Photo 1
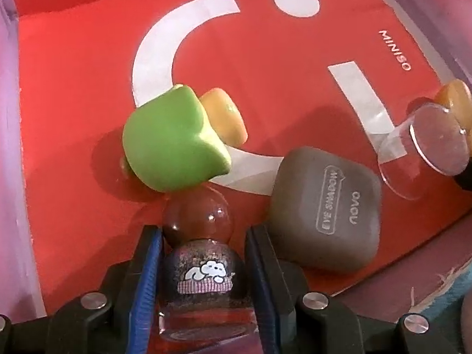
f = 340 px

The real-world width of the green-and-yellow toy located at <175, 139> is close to 5 cm.
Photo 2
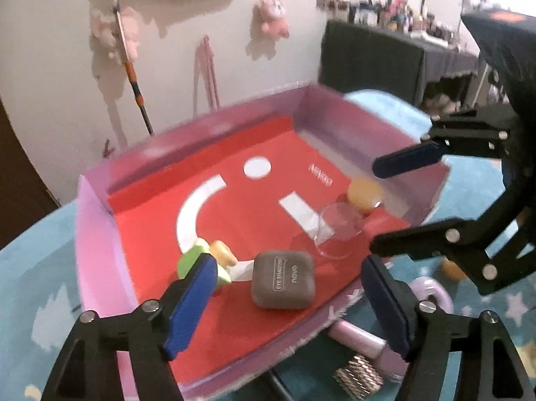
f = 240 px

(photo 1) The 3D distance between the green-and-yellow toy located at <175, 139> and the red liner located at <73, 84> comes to 8 cm.
